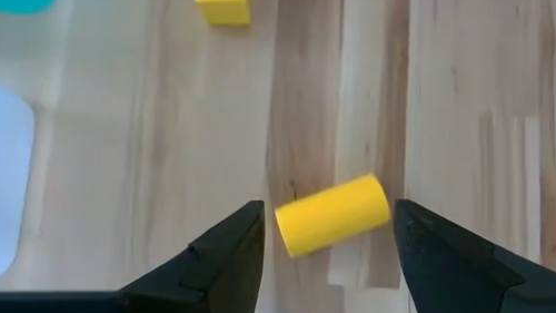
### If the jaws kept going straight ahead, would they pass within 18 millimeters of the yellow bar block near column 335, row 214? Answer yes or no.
no

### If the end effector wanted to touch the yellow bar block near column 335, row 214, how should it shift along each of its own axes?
right: 8 millimeters; down: 42 millimeters; forward: 78 millimeters

